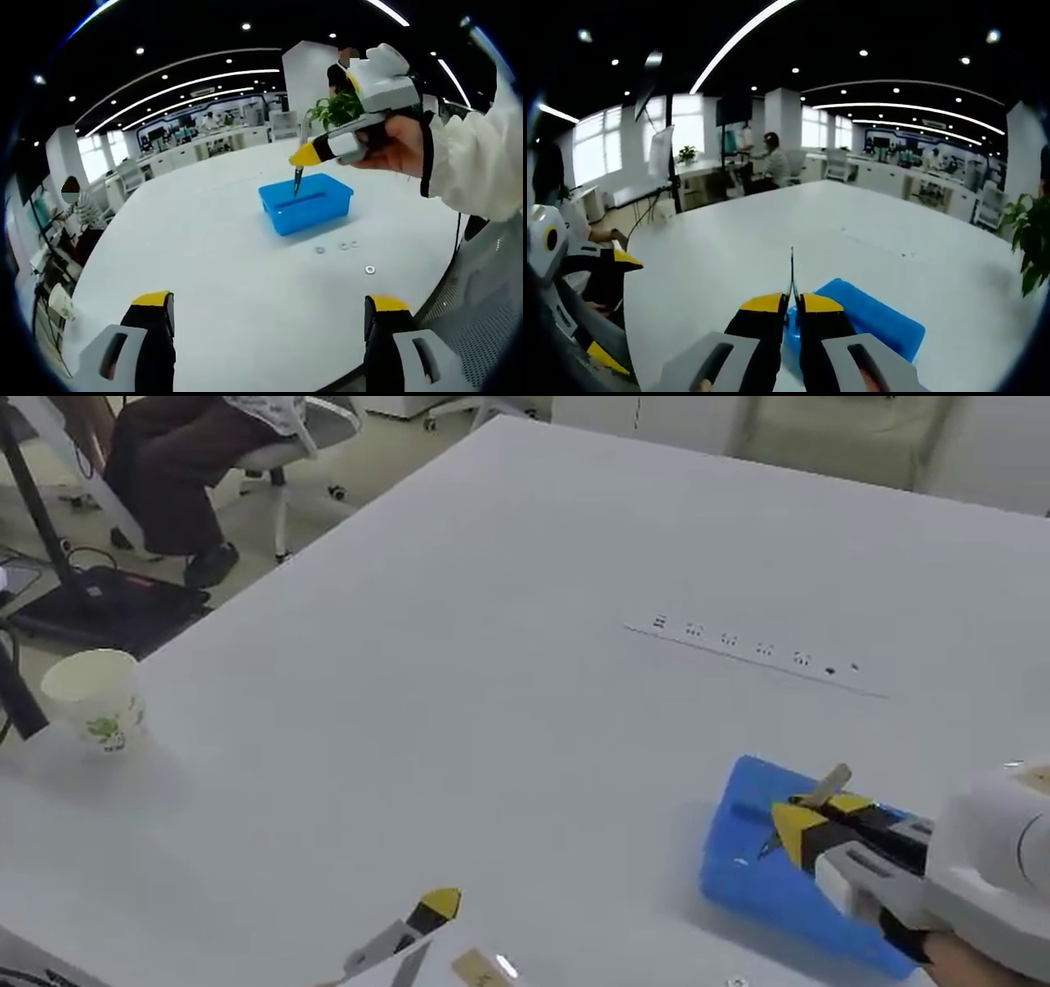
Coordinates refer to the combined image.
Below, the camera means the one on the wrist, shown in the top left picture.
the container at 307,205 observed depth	0.3m
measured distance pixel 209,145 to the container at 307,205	4.5m
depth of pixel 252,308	0.2m
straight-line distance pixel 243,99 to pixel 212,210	5.5m
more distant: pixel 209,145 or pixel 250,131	pixel 209,145
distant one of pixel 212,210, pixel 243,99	pixel 243,99
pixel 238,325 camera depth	0.2m
